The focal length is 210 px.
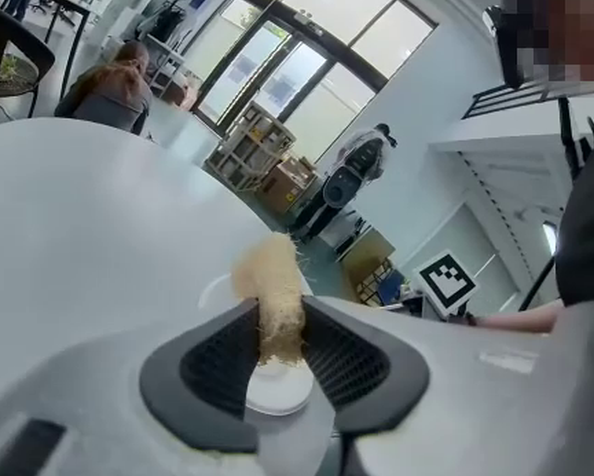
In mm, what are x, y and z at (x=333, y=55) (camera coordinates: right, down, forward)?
(751, -3274, 2886)

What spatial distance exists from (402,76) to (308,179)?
261.5 cm

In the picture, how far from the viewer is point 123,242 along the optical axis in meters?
0.17

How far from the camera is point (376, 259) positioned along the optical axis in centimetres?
379.6

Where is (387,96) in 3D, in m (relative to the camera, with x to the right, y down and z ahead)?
(1.644, -2.387, 2.977)

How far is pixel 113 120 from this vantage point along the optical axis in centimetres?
63.7

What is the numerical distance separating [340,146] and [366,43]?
2119 mm

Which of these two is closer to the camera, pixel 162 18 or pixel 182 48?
pixel 162 18

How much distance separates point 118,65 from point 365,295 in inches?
170.11

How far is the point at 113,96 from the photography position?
1.921ft

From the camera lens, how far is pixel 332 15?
101.15 inches

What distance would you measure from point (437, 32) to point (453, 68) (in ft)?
2.64

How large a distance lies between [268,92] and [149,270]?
13.562 ft

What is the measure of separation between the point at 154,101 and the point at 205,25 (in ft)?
7.78

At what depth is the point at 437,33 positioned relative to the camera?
2.37 m

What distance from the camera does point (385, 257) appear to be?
3805 mm

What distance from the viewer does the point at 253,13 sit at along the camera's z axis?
2619 mm

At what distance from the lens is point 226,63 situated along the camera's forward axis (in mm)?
3034

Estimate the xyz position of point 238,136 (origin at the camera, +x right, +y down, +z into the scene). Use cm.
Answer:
(-66.1, -114.2, 210.6)
